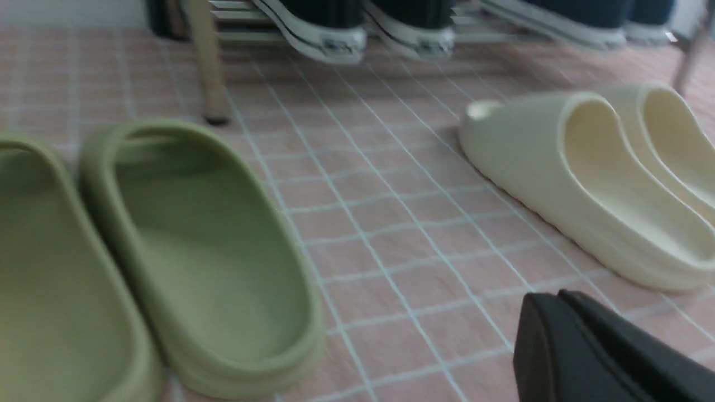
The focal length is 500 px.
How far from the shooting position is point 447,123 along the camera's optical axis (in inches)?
22.63

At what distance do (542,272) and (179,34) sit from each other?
0.556 m

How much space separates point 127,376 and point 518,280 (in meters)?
0.264

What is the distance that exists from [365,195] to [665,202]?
241 millimetres

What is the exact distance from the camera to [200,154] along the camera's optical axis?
1.167ft

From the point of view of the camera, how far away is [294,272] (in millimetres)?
303

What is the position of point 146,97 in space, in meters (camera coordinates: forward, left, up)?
(0.530, 0.224, 0.115)

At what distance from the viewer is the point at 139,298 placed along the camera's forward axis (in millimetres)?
270

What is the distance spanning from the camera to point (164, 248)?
12.25 inches

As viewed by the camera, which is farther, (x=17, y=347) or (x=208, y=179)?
(x=208, y=179)

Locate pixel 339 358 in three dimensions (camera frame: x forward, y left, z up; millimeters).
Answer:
(293, 12, -88)

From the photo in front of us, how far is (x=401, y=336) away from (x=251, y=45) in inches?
20.36

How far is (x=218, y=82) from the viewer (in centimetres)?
46.7

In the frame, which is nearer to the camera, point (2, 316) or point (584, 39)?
point (2, 316)

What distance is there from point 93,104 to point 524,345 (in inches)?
20.05

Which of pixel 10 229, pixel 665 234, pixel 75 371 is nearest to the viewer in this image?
pixel 75 371

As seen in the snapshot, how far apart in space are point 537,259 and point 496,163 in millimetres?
105

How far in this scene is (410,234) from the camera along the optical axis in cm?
39.7

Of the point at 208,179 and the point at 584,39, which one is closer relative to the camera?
the point at 208,179

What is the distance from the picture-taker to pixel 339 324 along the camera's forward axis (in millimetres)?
313

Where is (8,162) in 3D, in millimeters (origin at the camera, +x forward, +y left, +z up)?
(336, 233, 30)

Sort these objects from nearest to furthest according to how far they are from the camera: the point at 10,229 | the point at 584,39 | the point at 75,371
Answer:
the point at 75,371 → the point at 10,229 → the point at 584,39
